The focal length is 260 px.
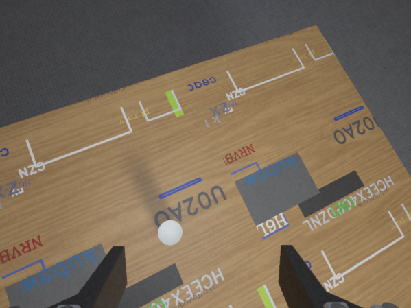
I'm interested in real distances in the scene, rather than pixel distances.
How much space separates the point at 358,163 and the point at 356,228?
0.402 feet

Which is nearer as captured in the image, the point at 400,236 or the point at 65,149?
the point at 65,149

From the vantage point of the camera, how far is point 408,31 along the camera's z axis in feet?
5.99

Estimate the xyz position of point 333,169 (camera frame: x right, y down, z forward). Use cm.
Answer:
(24.0, 2.8, 48.1)

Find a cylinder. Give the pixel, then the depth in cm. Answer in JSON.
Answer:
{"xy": [170, 232], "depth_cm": 34.4}

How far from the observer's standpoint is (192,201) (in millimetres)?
429

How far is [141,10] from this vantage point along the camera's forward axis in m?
1.56

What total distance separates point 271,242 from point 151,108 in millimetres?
310

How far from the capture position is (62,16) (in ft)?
4.85

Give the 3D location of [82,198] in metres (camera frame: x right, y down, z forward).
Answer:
(-0.193, 0.069, 0.407)

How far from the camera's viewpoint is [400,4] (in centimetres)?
188.6

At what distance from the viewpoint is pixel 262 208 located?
0.44 m

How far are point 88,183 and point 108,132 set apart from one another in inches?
3.55

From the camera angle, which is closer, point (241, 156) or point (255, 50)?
point (241, 156)

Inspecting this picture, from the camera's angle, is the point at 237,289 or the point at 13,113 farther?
the point at 13,113

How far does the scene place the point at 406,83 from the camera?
169.6cm

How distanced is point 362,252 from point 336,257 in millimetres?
51

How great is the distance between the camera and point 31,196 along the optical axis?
1.304 feet
